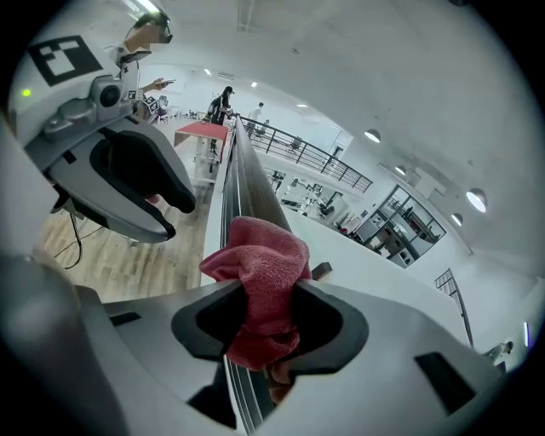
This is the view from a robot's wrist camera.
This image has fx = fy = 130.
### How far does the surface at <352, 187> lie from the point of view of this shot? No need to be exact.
About 6.4m.

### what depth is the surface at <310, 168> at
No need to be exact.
About 5.3m.

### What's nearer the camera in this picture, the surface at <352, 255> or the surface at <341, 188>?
The surface at <352, 255>.

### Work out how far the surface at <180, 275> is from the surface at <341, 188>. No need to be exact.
About 7.0m.

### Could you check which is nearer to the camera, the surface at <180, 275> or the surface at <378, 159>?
The surface at <180, 275>.

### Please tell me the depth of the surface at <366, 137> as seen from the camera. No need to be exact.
About 4.4m.

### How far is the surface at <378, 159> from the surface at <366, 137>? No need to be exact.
About 1.9m.

